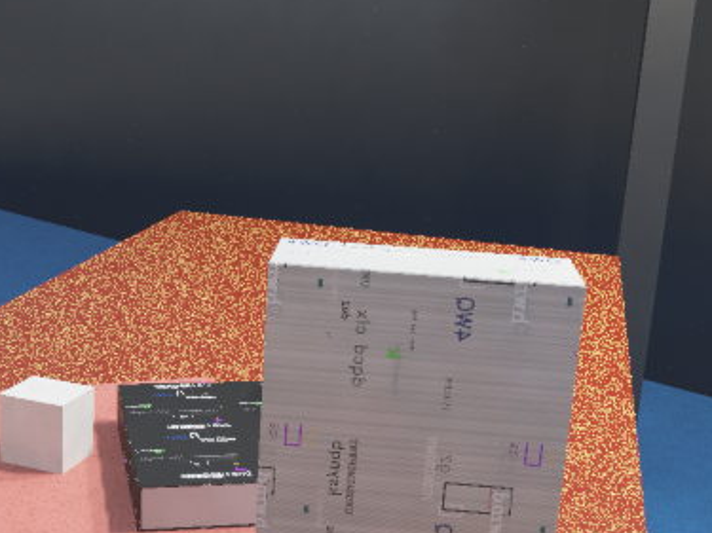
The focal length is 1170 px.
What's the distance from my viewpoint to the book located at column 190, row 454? The book located at column 190, row 454 sits about 758 mm away.
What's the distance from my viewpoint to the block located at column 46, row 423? The block located at column 46, row 423 sits about 780 mm away.
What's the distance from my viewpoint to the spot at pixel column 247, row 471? The spot at pixel column 247, row 471 sits about 739 mm away.
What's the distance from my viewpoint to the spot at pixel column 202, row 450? The spot at pixel column 202, row 450 sits about 766 mm away.
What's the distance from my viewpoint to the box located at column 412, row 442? The box located at column 412, row 442 sits about 587 mm away.
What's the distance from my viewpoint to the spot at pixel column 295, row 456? The spot at pixel column 295, row 456 sits about 592 mm away.
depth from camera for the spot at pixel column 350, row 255 Around 594 mm.
